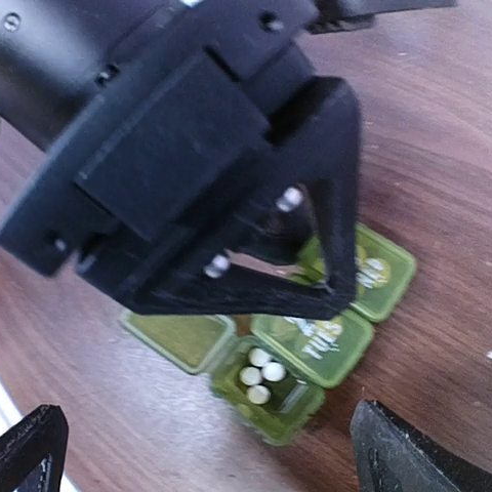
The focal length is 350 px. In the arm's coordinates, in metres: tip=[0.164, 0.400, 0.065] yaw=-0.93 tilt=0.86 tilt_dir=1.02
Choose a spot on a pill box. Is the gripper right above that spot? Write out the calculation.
Pill box: pixel (202, 343)
Spot straight below the gripper: (239, 417)
Offset right in the image ≈ -0.010 m
Offset up in the image ≈ 0.028 m
Image right, in the arm's axes = (cos(yaw), sin(yaw)) = (cos(-0.93), sin(-0.93)) = (0.598, -0.802)
Image up, in the arm's axes = (-sin(yaw), cos(yaw)) = (0.802, 0.598)
Move = offset right * image right + offset up * image up = -0.010 * (0.598, -0.802) + 0.028 * (0.802, 0.598) = (0.016, 0.025) m
Target = tip + move = (0.164, 0.400) + (0.016, 0.025) = (0.180, 0.425) m
Length of the move = sqrt(0.016^2 + 0.025^2) = 0.030 m
Lined up (within 0.02 m)? 0.030 >= 0.02, so no
